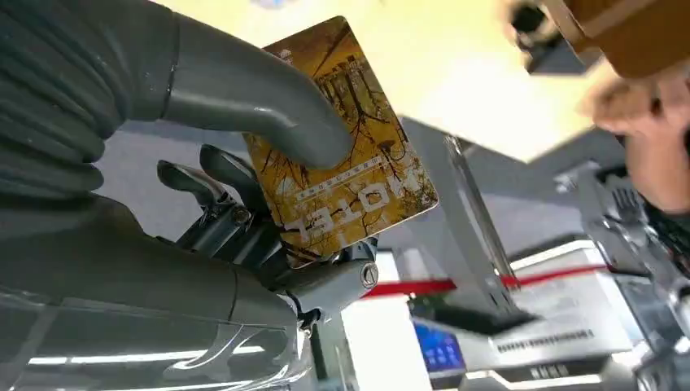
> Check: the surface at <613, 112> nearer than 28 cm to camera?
No
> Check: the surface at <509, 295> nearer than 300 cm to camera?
Yes
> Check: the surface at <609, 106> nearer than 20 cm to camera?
No
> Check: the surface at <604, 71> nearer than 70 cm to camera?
Yes
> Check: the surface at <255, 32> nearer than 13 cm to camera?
No
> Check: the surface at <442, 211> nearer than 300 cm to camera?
Yes
